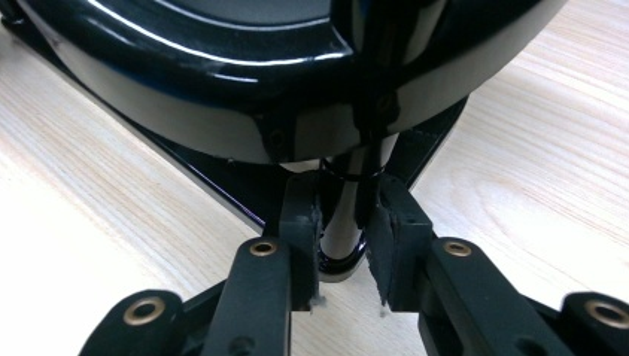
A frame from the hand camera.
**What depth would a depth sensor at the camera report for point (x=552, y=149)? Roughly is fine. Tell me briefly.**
17 cm from the camera.

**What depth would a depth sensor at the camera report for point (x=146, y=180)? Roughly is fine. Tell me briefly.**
16 cm from the camera.

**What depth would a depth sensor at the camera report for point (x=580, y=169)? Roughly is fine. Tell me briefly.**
17 cm from the camera.

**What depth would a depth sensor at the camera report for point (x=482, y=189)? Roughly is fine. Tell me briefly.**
16 cm from the camera.

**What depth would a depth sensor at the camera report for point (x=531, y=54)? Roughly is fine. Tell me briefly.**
22 cm from the camera.

